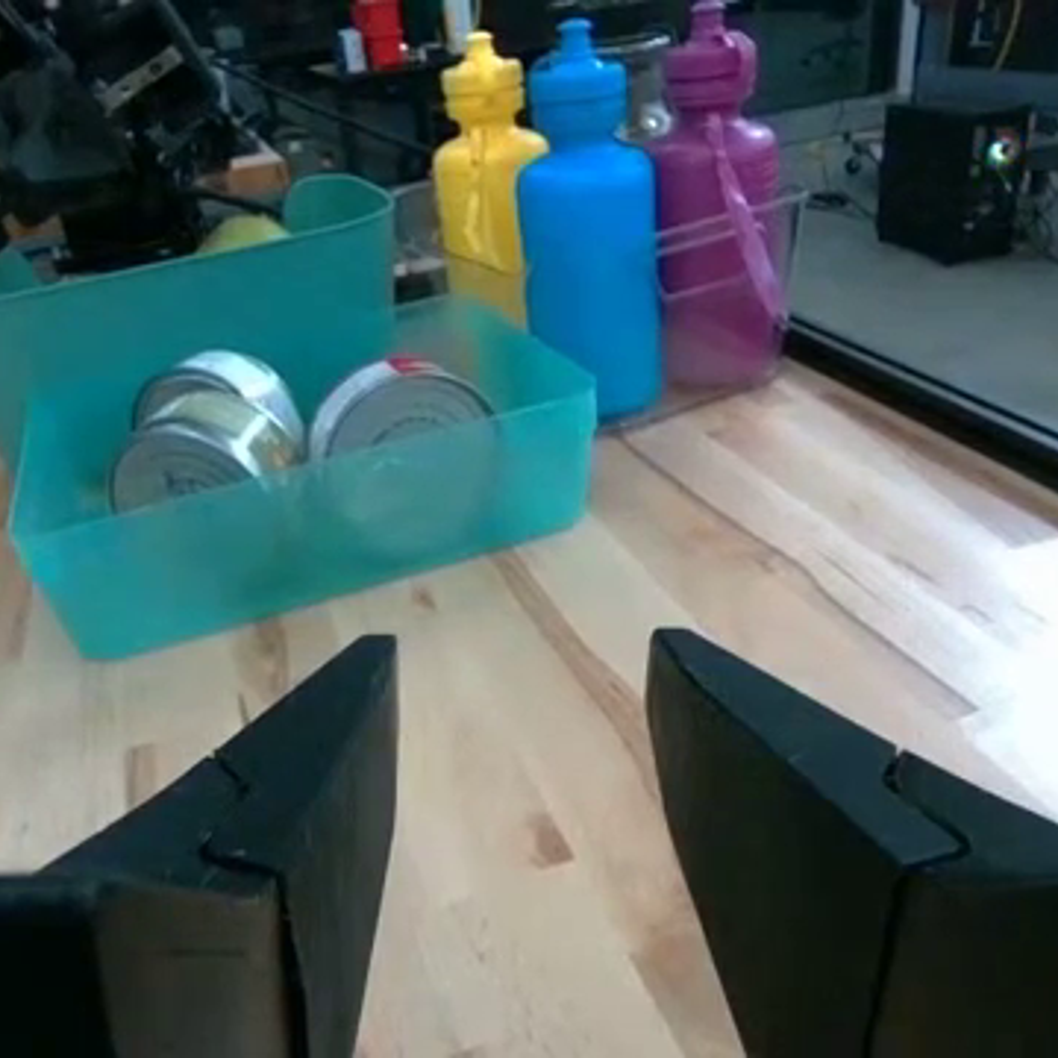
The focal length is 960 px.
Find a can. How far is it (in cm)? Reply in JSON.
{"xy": [210, 442], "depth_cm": 39.4}
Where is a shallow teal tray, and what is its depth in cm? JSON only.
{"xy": [27, 336], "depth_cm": 50.1}
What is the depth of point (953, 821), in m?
0.06
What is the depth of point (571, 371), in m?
0.43
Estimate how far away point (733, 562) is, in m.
0.41
